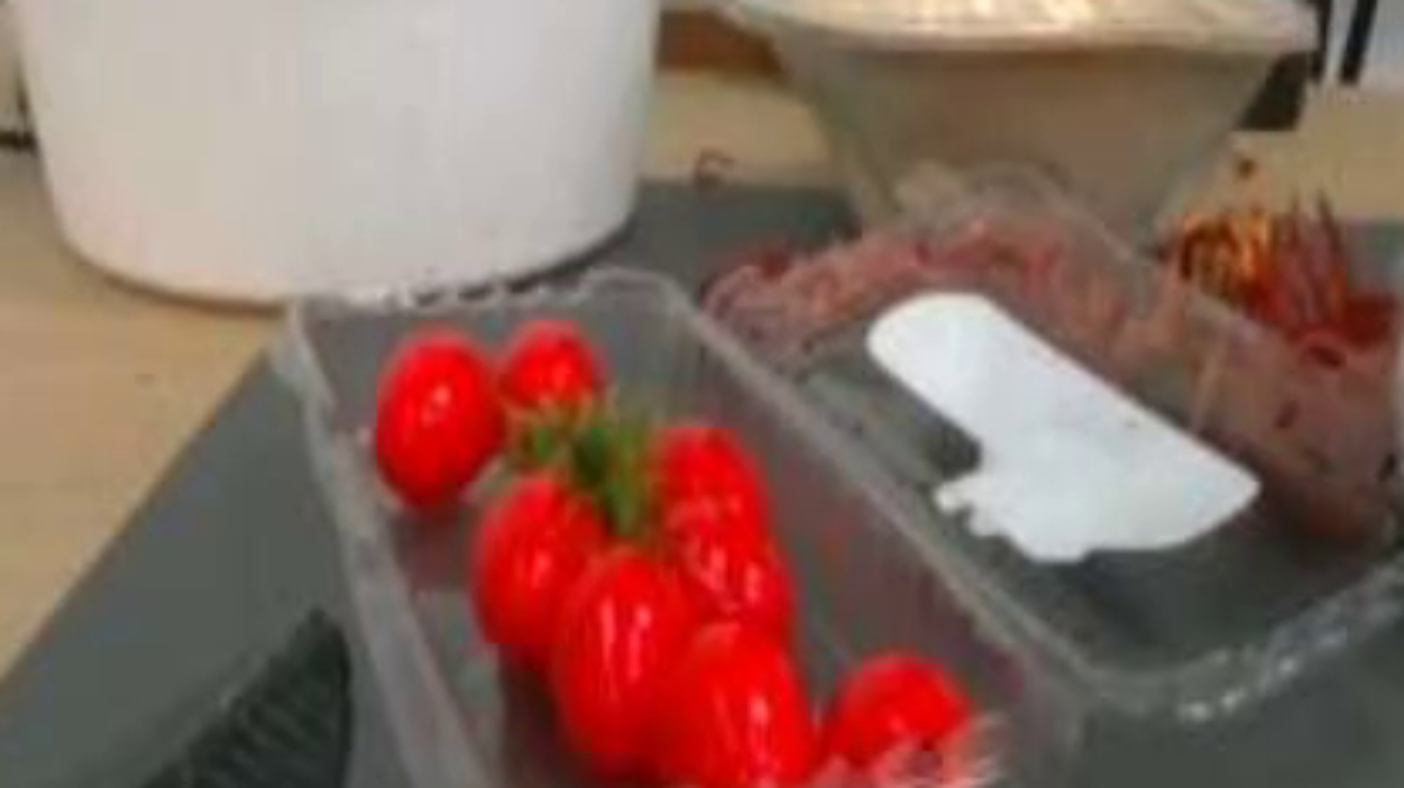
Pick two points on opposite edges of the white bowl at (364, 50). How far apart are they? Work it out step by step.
Real size ≈ 17.6 cm
Opposite edges: (25, 69), (654, 34)
Size in the image = √((654 − 25)² + (69 − 34)²) = 630 px
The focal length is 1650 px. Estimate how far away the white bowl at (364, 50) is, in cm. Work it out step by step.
Distance from the camera = focal length × real size ÷ size in the image = 1650 × 17.6 ÷ 630 = 46.1 cm
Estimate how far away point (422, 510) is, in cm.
34.3
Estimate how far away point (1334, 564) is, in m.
0.36
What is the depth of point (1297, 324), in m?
0.44
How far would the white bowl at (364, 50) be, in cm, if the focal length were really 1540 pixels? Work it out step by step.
Distance from the camera = focal length × real size ÷ size in the image = 1540 × 17.6 ÷ 630 = 43.0 cm
